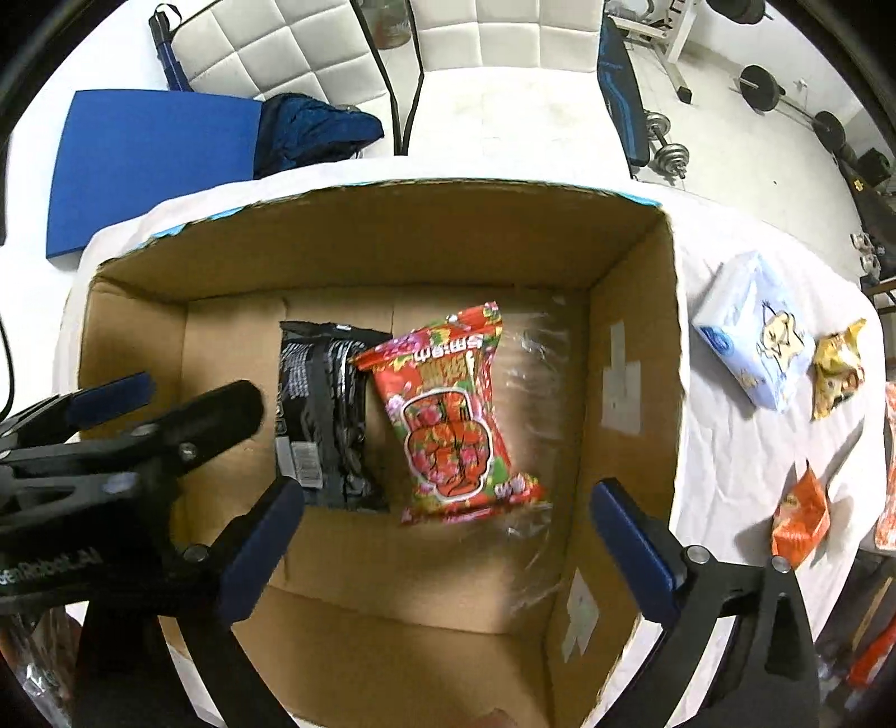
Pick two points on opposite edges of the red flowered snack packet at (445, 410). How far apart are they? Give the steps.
Physical size ≈ 10.1 cm
Opposite edges: (425, 326), (471, 518)
Size in pixels = √((471 - 425)² + (518 - 326)²) = 197 px
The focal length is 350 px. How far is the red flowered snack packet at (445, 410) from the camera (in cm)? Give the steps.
Depth = focal length × physical size / size in pixels = 350 × 10.1 / 197 = 17.9 cm
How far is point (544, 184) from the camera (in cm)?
9.1
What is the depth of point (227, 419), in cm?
8.6
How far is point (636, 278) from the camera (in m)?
0.117
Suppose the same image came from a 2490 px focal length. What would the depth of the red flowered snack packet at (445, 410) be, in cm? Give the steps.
Depth = focal length × physical size / size in pixels = 2490 × 10.1 / 197 = 127.7 cm
